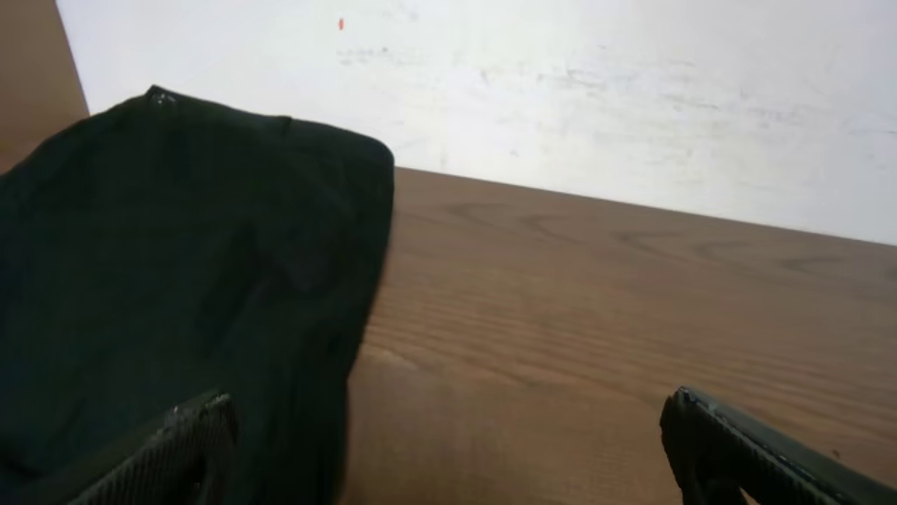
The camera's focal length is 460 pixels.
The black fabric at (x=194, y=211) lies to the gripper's left.
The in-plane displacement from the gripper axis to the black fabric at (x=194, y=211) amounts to 18 centimeters left and 4 centimeters down.
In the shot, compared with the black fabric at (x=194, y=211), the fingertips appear lower.
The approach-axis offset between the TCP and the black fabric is 22 centimeters.
